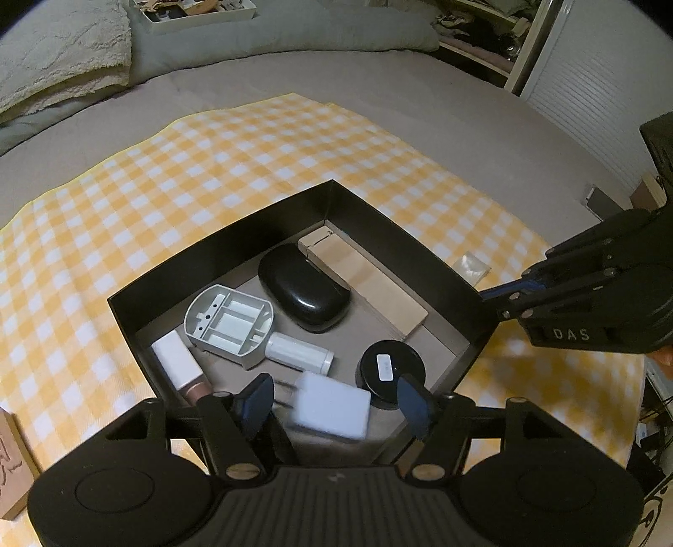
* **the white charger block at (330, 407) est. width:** 0.034 meters
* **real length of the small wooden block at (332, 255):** 0.113 meters
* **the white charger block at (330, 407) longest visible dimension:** 0.049 meters
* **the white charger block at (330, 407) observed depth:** 0.189 meters
